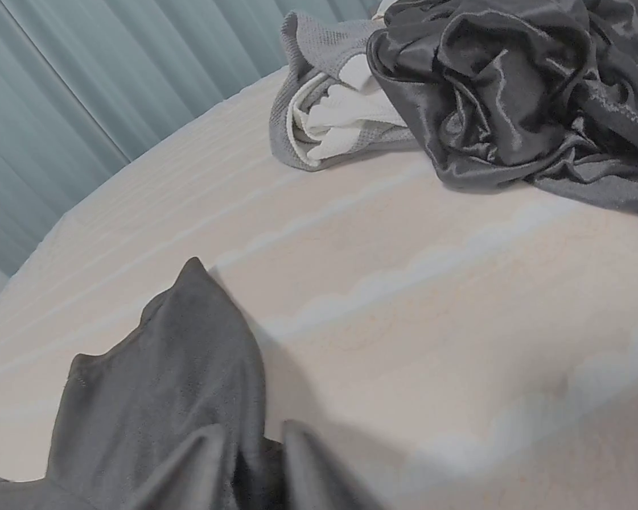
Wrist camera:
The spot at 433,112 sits 16.1 cm from the camera.
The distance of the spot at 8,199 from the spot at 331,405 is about 225.3 cm.
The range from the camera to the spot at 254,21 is 107.2 cm.
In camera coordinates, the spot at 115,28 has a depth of 92.1 cm.
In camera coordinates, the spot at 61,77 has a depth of 95.5 cm.
